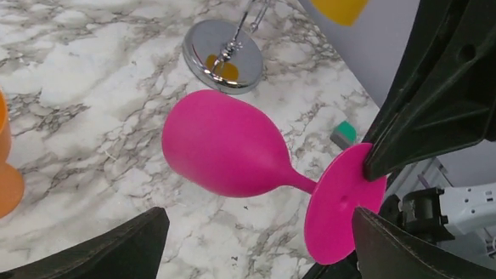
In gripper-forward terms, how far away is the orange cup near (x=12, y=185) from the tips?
Approximately 0.145 metres.

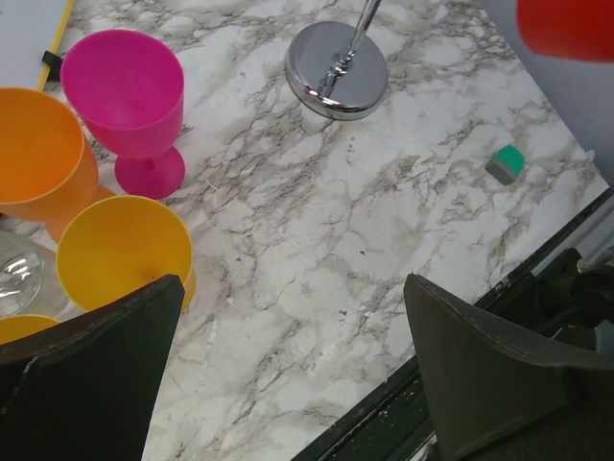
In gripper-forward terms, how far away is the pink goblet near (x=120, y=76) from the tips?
Approximately 0.217 metres.

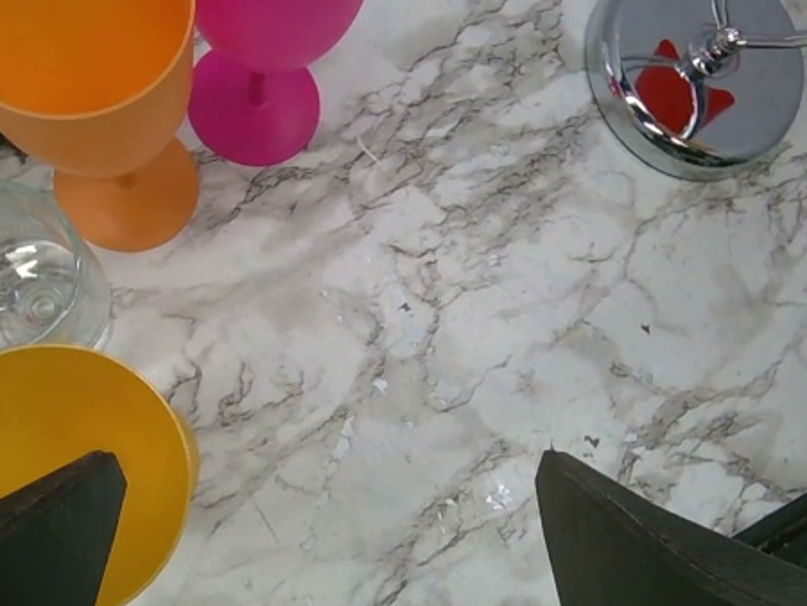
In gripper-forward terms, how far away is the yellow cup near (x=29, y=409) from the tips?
Approximately 0.057 metres.

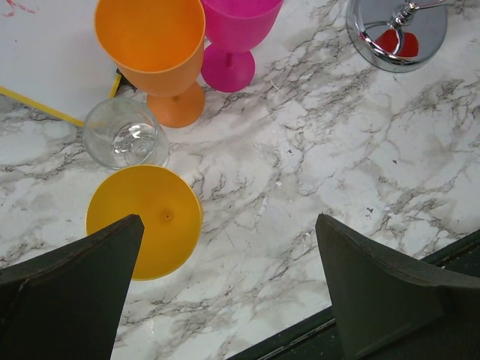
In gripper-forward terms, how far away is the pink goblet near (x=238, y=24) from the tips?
Approximately 0.176 metres.

